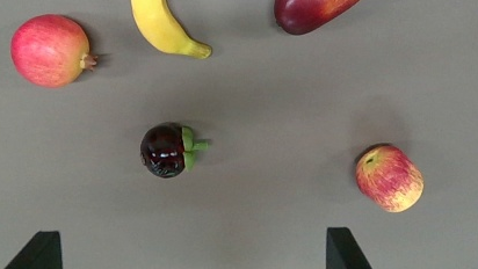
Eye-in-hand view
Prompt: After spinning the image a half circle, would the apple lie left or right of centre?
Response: Left

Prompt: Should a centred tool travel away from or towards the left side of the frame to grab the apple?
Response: Away from

